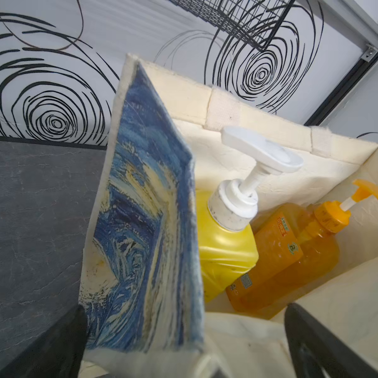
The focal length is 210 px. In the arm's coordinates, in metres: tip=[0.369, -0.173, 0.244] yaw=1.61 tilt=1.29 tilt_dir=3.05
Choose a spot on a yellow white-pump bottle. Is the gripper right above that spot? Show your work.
Yellow white-pump bottle: at (224, 249)
Going straight down, the gripper lands at: (103, 377)
Error right in the image ≈ 0.044 m
Error up in the image ≈ 0.053 m
Image right, in the arm's axes = (cos(yaw), sin(yaw)) = (cos(1.61), sin(1.61)) = (-0.039, 0.999)
Image up, in the arm's axes = (-sin(yaw), cos(yaw)) = (-0.999, -0.039)
Move = error right × image right + error up × image up = 0.044 × (-0.039, 0.999) + 0.053 × (-0.999, -0.039) = (-0.055, 0.042) m
New position = tip + move = (0.369, -0.173) + (-0.055, 0.042) = (0.314, -0.131) m
Distance to move = √((-0.055)² + 0.042²) = 0.069 m
Lined up (within 0.02 m)? 0.069 ≥ 0.02, so no
